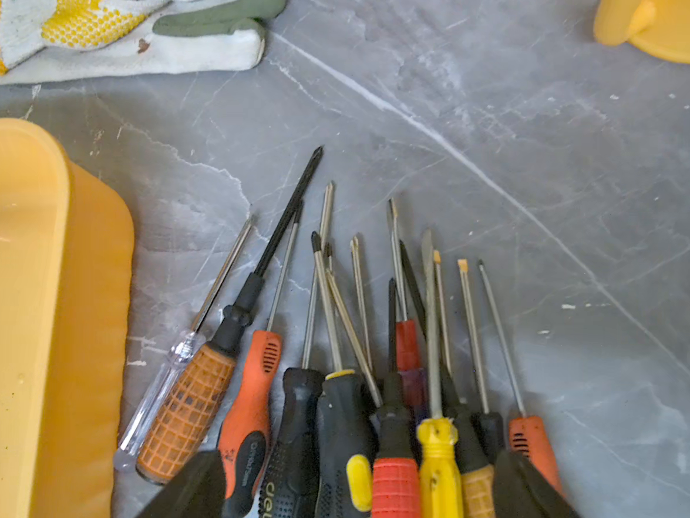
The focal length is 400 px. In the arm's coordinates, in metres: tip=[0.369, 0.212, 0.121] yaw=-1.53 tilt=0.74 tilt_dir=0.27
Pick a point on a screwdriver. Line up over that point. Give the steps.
Screwdriver: at (180, 427)
Where the gripper would land: (382, 423)
Gap right in the picture: about -0.102 m
Gap up in the picture: about -0.007 m
Picture right, in the arm's axes = (cos(yaw), sin(yaw)) = (cos(-1.53), sin(-1.53)) = (0.041, -0.999)
Picture up, in the arm's axes = (-sin(yaw), cos(yaw)) = (0.999, 0.041)
Move = gap right * picture right + gap up * picture up = -0.102 * (0.041, -0.999) + (-0.007) * (0.999, 0.041) = (-0.011, 0.102) m
Goal = tip + move = (0.369, 0.212) + (-0.011, 0.102) = (0.358, 0.314) m
Length of the move = sqrt((-0.011)^2 + 0.102^2) = 0.103 m
Lined up before moving (within 0.02 m)? 0.103 >= 0.02, so no
